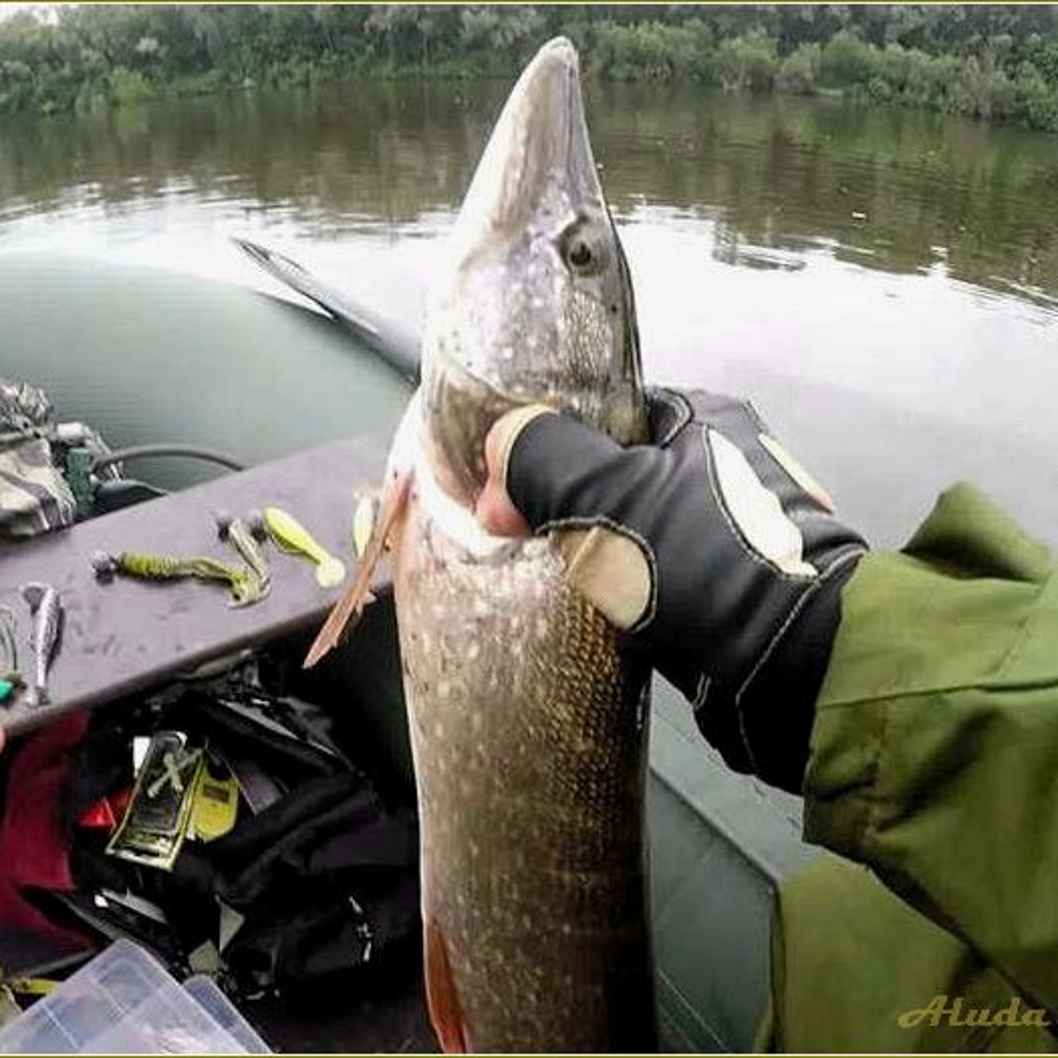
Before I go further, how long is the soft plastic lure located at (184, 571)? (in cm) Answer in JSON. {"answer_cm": 12}
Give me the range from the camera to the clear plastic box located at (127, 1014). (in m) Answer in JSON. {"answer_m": 1.11}
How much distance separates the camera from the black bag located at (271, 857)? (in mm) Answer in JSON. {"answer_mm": 1184}
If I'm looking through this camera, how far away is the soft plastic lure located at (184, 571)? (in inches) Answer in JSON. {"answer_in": 48}
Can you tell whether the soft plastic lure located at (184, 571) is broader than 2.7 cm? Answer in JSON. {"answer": false}
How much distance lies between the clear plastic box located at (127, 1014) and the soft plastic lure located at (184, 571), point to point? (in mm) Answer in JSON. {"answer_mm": 301}
